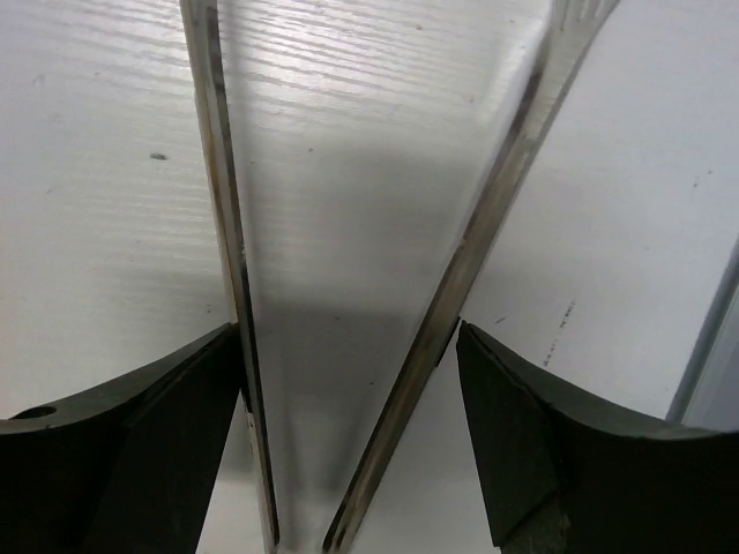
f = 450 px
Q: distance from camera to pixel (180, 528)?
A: 9.9 cm
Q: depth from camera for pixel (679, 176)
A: 14.6 cm
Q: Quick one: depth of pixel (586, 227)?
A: 14.8 cm
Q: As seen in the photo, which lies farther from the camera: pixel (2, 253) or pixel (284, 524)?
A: pixel (284, 524)
